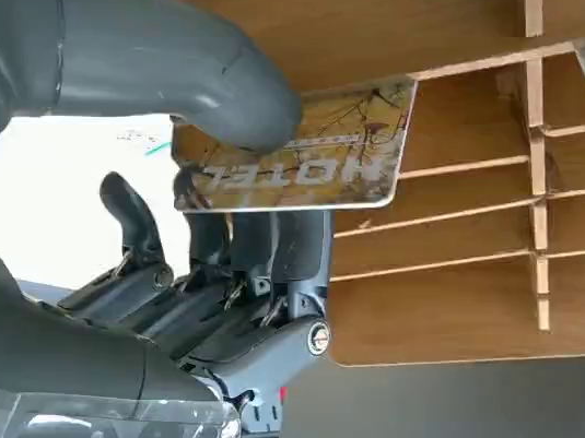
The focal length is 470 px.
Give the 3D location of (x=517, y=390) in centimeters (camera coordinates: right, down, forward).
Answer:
(14.0, 10.7, 29.0)

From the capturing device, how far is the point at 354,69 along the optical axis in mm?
132

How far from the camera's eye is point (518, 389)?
0.290 m

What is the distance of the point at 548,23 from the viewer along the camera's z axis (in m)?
0.115

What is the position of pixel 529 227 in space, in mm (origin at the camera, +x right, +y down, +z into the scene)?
(88, 3, 175)

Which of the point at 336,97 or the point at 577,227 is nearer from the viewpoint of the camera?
the point at 336,97

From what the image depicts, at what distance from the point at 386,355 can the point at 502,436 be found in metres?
0.120

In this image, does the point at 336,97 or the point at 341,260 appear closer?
the point at 336,97

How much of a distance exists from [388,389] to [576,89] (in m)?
0.256

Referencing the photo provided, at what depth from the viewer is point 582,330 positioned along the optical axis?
0.653 ft

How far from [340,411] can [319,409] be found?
0.017 meters

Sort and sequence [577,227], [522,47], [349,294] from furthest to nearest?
[349,294], [577,227], [522,47]

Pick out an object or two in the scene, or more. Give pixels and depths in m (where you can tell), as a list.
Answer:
- hotel card (311,160)
- box (483,294): 0.221 m

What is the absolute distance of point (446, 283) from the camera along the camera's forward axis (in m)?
0.230

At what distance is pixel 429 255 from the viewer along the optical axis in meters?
0.184

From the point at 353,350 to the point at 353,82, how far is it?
14.4 cm

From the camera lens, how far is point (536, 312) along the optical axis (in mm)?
205

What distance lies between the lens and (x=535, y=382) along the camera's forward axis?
0.942ft
